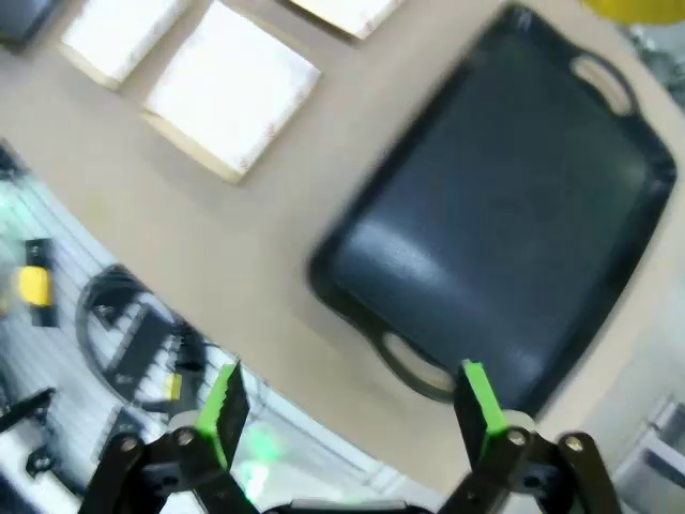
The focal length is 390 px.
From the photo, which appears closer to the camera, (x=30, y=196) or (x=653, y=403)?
(x=30, y=196)

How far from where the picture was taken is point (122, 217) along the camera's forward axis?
14.59 inches

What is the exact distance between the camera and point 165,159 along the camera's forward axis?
365 millimetres

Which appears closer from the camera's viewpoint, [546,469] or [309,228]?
[546,469]

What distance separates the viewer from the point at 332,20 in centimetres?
34.4

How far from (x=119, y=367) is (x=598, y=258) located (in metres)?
0.675

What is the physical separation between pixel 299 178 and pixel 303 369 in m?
0.189

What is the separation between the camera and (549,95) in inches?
13.92

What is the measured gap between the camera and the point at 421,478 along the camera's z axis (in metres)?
0.384

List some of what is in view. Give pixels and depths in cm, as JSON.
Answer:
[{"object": "black tray", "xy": [515, 203], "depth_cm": 36.1}]

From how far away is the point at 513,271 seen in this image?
36.5 cm

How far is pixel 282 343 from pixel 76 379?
447mm

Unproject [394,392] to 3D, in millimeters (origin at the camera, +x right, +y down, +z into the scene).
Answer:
(52, 129, 379)

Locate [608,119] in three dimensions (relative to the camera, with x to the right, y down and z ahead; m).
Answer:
(0.308, -0.170, 0.355)

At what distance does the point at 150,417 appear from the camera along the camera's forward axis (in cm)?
53.7

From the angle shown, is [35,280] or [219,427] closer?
[219,427]

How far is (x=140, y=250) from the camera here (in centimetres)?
37.4

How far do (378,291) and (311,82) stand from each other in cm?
21.7
